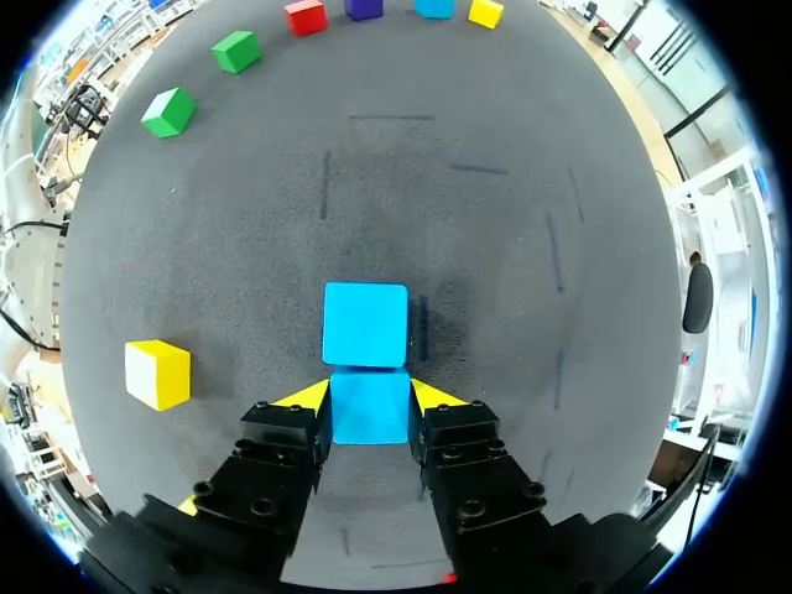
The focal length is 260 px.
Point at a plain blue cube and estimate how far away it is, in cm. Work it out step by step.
Location: (364, 312)
Edges: (364, 366), (366, 284)
Size in the image = sqrt((366 - 364)^2 + (366 - 284)^2) = 82 px
Actual size: about 2.9 cm
Depth = focal length * actual size / size in the image = 260 * 2.9 / 82 = 9.2 cm
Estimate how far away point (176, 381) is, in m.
0.103
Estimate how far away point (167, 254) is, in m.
0.123
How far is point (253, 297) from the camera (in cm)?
12.1
